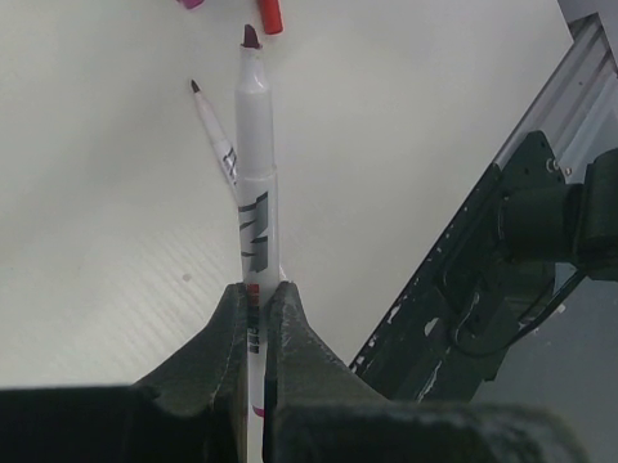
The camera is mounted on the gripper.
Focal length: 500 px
- nearest to cam (the spot at <345, 86>|the spot at <466, 353>): spot at <345, 86>
- the spot at <354, 346> observed depth (millimetres): 342
- the spot at <473, 347> depth (millimetres): 412
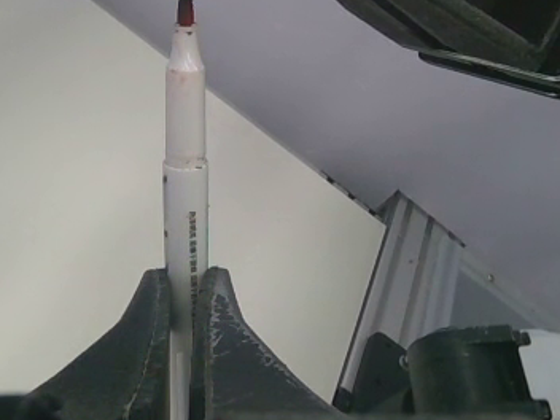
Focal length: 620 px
- nearest to cam (the spot at <247, 223>|the spot at <178, 137>): spot at <178, 137>
- the spot at <279, 53> observed depth (millimetres): 645
- the spot at <325, 59> depth (millimetres): 635
